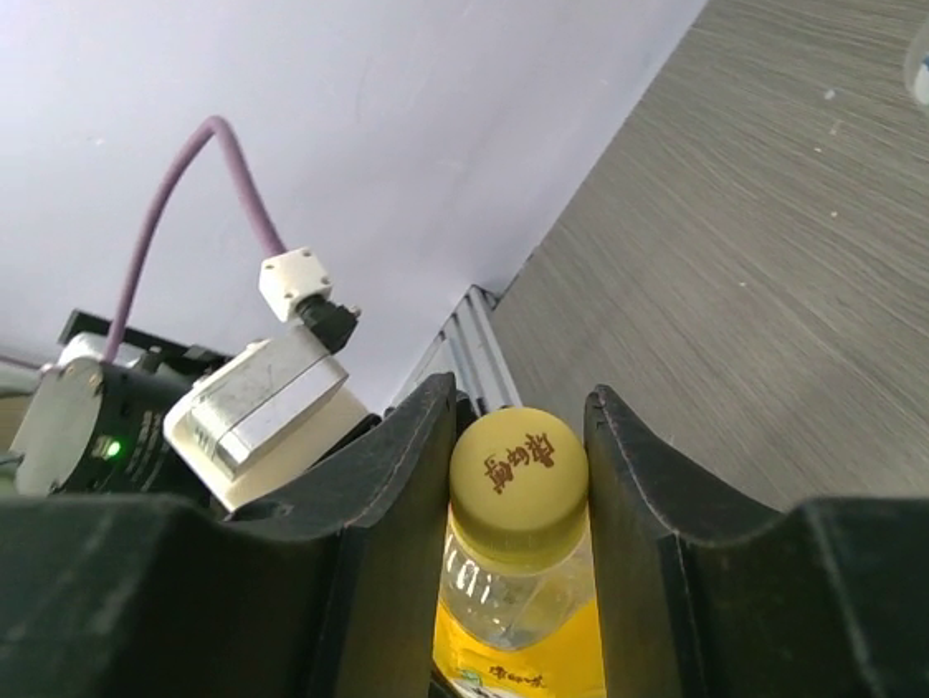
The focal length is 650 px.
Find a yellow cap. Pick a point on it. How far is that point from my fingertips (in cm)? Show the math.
Where the fingertips would meet: at (519, 393), depth ~ 14.9 cm
Yellow cap: at (519, 463), depth ~ 12.3 cm
Ahead = object depth - fingertip depth = 12.3 - 14.9 = -2.6 cm
Right of the fingertips ~ 0.1 cm
Down from the fingertips ~ 1.0 cm
Distance = sqrt(ahead**2 + right**2 + down**2) = sqrt((-2.6)**2 + 0.1**2 + 1.0**2) = 2.8 cm
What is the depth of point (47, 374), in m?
0.259
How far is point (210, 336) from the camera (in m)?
0.736
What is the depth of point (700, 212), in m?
0.501
